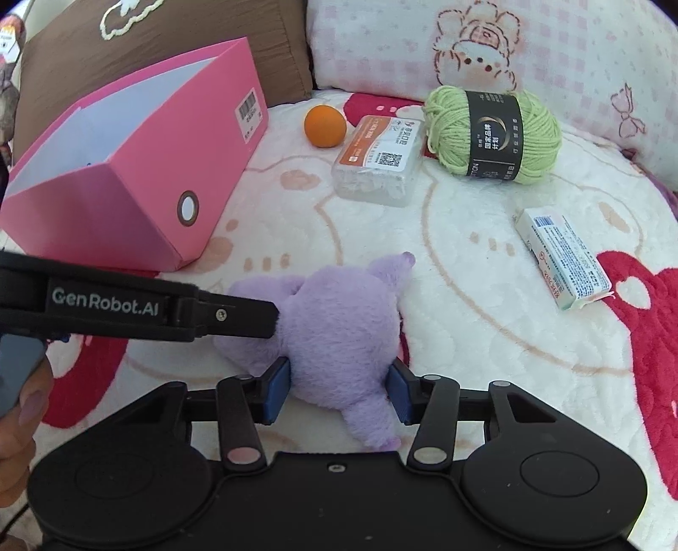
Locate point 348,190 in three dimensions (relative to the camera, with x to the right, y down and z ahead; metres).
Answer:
(0.010, -0.078, 0.228)

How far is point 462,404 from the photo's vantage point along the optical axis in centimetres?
8.4

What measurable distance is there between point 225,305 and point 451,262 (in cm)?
14.2

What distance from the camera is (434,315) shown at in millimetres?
176

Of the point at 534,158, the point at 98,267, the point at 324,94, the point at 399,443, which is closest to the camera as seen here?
the point at 399,443

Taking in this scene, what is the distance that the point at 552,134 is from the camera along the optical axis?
0.587 feet

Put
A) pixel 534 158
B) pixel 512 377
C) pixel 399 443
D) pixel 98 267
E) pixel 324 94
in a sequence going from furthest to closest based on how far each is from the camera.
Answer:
pixel 324 94 → pixel 98 267 → pixel 534 158 → pixel 512 377 → pixel 399 443

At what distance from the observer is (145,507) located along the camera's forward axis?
0.123ft

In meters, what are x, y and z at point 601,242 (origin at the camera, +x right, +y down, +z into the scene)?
(0.217, -0.042, 0.188)

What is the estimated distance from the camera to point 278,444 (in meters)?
0.15

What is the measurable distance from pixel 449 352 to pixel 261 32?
0.37 m

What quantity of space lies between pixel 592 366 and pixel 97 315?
0.23 meters

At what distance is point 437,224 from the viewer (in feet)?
0.70

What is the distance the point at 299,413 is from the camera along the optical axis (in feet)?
0.51

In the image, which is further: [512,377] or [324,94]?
[324,94]

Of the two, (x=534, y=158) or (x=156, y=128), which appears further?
(x=534, y=158)

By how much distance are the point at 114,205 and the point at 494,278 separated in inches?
9.58

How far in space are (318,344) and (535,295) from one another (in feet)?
0.47

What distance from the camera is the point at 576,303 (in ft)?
0.51

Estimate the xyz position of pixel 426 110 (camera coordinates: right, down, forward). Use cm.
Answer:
(7.5, -15.1, 22.1)

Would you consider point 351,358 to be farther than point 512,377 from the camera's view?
No

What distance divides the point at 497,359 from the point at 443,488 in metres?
0.13

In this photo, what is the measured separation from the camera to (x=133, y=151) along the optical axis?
0.14 meters
